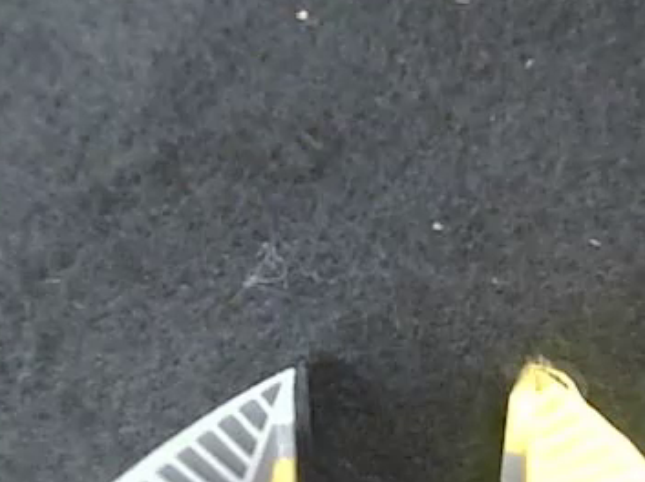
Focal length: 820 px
pixel (x=260, y=355) distance to camera - 16 cm
distance between pixel (x=222, y=15) and pixel (x=66, y=15) - 3 cm
distance from camera to pixel (x=417, y=285) - 15 cm
range to pixel (x=66, y=15) - 15 cm
pixel (x=326, y=371) depth from viewpoint - 15 cm
camera depth of pixel (x=479, y=344) - 15 cm
range to pixel (x=222, y=15) - 15 cm
